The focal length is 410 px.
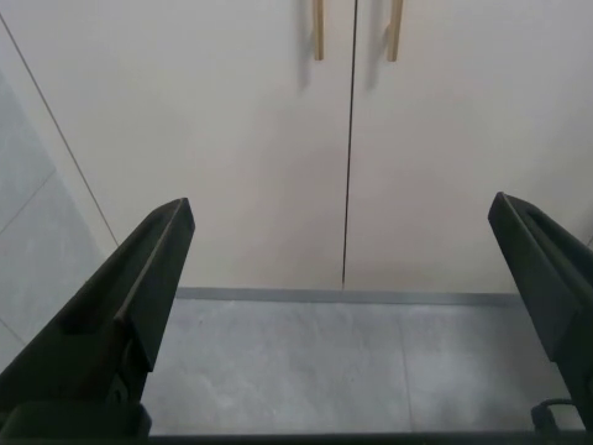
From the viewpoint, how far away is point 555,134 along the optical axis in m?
0.502

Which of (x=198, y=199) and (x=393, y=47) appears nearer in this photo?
(x=393, y=47)

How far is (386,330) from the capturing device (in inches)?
31.40

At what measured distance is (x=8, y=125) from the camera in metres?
0.519

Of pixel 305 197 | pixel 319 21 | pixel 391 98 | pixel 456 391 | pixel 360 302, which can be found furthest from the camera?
pixel 360 302

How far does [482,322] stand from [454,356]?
0.105 meters

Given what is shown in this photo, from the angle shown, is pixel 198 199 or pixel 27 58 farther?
pixel 198 199

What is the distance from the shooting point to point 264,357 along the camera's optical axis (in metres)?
0.770

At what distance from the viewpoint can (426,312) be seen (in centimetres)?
82.5

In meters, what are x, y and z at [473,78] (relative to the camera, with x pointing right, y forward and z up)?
(0.205, 0.463, 0.166)

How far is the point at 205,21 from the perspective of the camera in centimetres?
44.5

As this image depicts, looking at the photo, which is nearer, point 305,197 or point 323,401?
point 305,197

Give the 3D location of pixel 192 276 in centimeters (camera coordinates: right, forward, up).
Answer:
(-19.0, 75.1, -9.9)

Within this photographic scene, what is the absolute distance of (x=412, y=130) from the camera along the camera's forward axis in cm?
51.6

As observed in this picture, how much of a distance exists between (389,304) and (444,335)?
0.121 meters

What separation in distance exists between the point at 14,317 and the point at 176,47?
1.326ft

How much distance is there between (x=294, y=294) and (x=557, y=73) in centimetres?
58.8

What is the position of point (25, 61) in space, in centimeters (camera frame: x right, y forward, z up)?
(-32.0, 49.5, 19.0)

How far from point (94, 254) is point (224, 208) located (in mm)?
244

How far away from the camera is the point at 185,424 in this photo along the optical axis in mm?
691

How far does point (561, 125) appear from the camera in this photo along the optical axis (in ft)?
1.619

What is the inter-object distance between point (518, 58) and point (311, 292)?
21.61 inches

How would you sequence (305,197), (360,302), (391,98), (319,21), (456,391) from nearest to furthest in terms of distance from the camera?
(319,21), (391,98), (305,197), (456,391), (360,302)
